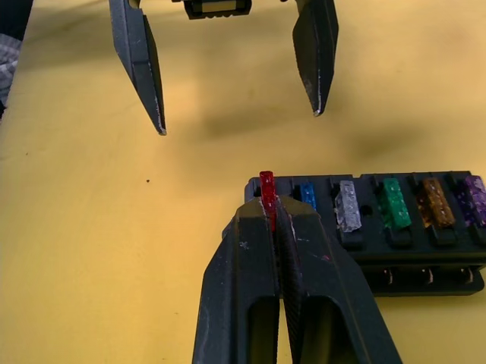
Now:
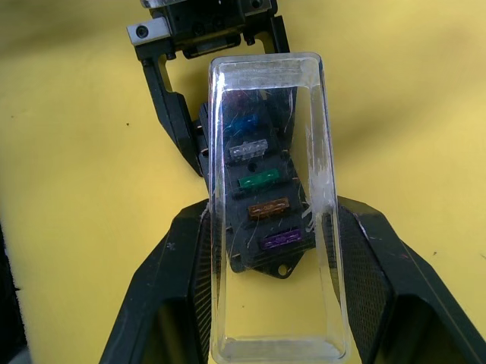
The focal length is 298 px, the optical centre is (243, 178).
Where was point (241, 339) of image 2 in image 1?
out of view
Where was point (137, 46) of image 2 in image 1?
moved
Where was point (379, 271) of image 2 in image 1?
on the gripper
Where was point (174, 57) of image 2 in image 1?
moved
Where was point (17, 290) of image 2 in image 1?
out of view
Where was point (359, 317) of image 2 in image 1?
on the gripper
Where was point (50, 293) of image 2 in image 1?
out of view
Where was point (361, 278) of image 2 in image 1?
on the gripper
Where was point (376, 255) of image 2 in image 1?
on the gripper
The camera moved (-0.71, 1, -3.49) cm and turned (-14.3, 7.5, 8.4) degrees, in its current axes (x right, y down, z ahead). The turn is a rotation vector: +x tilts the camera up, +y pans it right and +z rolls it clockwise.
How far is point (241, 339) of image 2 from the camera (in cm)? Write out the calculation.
Same point in image 1: out of view, so can't triangulate
Depth: about 9.3 cm
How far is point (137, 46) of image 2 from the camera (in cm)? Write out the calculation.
Same point in image 1: it moved, so can't triangulate
Depth: about 14.5 cm
